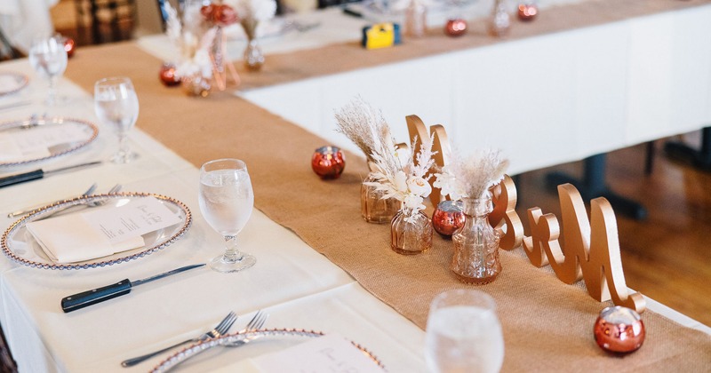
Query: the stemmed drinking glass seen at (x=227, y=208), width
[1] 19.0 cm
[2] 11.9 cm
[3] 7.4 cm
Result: 3
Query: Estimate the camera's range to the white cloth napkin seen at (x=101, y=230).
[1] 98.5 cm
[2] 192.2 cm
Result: 2
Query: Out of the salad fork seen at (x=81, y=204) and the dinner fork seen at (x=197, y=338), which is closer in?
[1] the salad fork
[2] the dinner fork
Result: 2
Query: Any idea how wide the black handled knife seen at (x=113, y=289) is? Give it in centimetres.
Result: 1.7 cm
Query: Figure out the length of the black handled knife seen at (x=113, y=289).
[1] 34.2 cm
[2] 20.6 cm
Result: 2
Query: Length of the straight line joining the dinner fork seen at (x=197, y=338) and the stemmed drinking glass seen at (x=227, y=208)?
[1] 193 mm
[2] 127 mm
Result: 1
